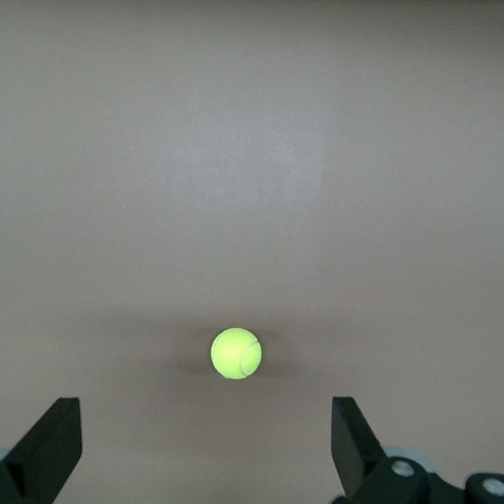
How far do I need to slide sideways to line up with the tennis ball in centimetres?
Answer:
Just about 1.3cm right.
